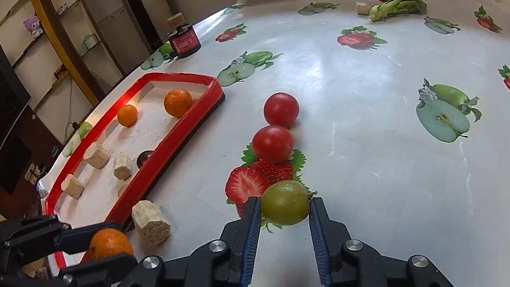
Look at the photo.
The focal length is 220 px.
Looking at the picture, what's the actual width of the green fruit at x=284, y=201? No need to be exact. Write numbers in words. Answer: Twenty-seven millimetres
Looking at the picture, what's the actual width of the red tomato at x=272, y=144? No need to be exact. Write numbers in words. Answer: Thirty-four millimetres
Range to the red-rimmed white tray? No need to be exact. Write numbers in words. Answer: Two hundred fifty-two millimetres
